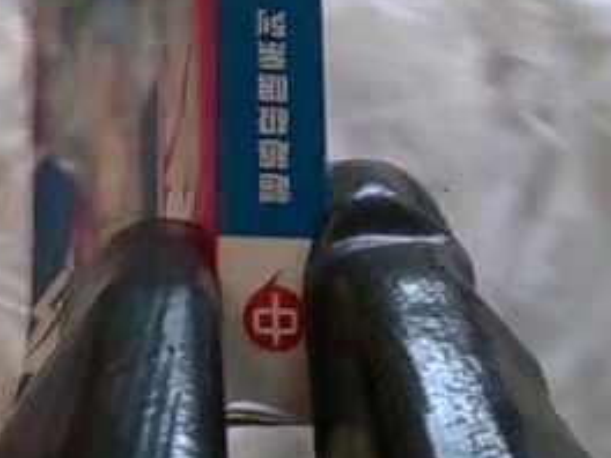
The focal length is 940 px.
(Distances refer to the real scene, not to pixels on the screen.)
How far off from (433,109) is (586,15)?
86 mm

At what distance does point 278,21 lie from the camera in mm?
90

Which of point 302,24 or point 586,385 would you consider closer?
point 302,24

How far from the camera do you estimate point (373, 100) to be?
1.076 ft

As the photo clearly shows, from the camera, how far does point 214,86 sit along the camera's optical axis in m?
0.09

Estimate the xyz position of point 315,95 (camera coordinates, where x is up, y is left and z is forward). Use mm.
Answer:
(13, -1, 90)

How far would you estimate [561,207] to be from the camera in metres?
0.29

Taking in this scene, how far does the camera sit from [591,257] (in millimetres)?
281

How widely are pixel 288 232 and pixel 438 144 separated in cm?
23.1

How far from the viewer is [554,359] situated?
0.844ft

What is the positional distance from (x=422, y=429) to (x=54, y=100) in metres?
0.15

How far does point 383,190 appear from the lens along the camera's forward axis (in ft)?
0.29

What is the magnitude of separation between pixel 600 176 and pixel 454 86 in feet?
0.20

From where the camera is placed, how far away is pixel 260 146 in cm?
8.9

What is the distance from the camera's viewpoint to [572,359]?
257mm

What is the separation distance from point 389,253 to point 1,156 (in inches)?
9.86

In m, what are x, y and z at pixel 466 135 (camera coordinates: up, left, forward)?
(0.031, -0.053, 0.317)

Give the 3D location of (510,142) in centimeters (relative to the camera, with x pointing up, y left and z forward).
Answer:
(2.9, -6.7, 31.4)
